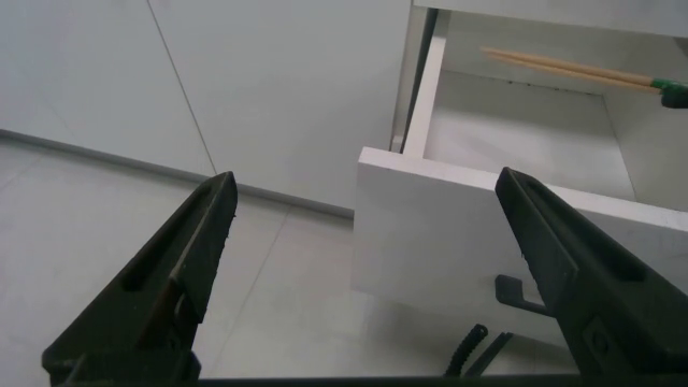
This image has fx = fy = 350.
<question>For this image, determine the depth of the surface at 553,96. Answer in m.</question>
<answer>Approx. 0.604 m.</answer>
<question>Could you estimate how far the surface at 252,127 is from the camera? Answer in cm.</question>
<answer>Approx. 67.0 cm.</answer>
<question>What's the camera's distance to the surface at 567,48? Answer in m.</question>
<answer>Approx. 0.563 m.</answer>
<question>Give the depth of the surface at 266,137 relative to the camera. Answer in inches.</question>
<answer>Approx. 26.8 in.</answer>
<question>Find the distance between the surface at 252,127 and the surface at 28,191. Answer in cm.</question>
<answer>Approx. 75.1 cm.</answer>
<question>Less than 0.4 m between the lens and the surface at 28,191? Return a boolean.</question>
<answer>False</answer>
